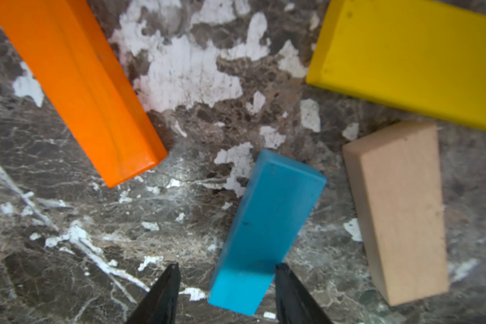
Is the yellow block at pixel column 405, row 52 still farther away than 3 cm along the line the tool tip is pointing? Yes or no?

No.

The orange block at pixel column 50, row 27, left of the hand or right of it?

Left.

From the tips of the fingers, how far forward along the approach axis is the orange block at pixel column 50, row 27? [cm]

~2.2 cm.

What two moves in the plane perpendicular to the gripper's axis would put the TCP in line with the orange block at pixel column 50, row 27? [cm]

Left: 6.7 cm, up: 10.0 cm.

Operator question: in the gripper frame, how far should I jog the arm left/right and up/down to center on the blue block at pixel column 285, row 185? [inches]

Right: 1.0 in, up: 1.8 in.

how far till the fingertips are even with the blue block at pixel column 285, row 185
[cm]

~0.6 cm.

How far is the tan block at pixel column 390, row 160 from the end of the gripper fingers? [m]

~0.088 m.

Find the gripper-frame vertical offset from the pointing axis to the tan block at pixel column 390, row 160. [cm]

Up: 5.5 cm.

